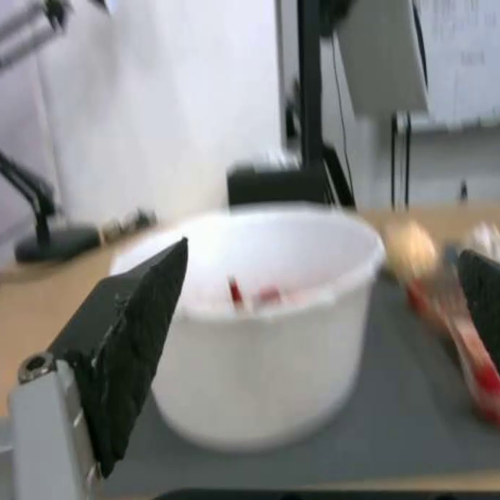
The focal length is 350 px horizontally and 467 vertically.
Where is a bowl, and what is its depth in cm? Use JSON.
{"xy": [266, 318], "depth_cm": 22.9}
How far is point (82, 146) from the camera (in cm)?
82.5
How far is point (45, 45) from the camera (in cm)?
77.4
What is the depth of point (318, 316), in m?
0.243
